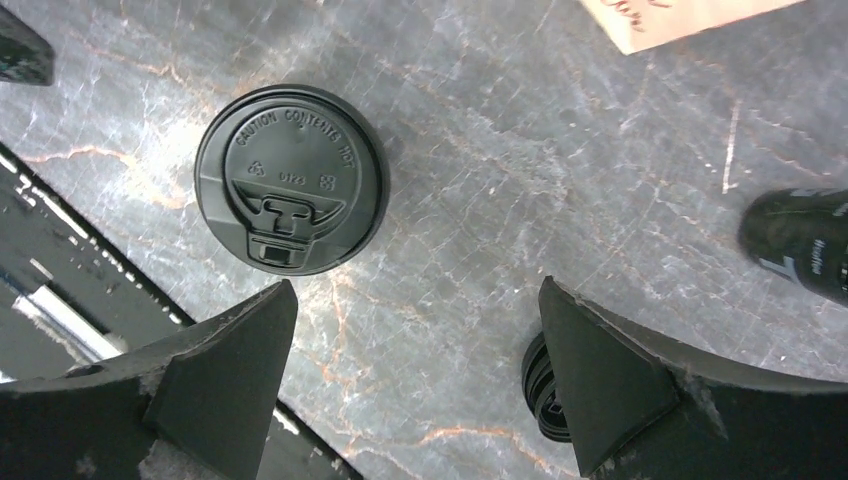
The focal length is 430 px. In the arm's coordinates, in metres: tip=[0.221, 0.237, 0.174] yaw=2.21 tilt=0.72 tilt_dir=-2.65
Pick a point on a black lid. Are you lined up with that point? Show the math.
Black lid: pixel (290, 167)
Spot straight below the gripper: (390, 223)
Error right in the image: about -0.050 m
Error up in the image: about 0.042 m
Image right, in the arm's axes = (cos(yaw), sin(yaw)) = (cos(2.21), sin(2.21)) = (-0.597, 0.803)
Image up, in the arm's axes = (-sin(yaw), cos(yaw)) = (-0.803, -0.597)
Move = error right * image right + error up * image up = -0.050 * (-0.597, 0.803) + 0.042 * (-0.803, -0.597) = (-0.004, -0.065) m
Target = tip + move = (0.221, 0.237) + (-0.004, -0.065) = (0.217, 0.172) m
Distance to move = sqrt((-0.004)^2 + (-0.065)^2) = 0.065 m
Lined up (within 0.02 m)? 0.065 >= 0.02, so no
